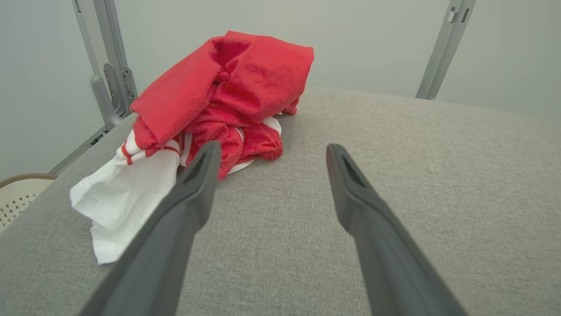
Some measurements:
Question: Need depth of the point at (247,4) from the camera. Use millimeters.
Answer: about 662 mm

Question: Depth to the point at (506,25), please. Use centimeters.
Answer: about 65.1 cm

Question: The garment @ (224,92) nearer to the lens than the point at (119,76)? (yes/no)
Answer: yes

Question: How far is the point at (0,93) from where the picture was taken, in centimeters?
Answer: about 46.2 cm

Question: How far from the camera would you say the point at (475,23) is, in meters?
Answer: about 0.656 m

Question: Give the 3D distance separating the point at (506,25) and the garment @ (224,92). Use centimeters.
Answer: about 79.0 cm

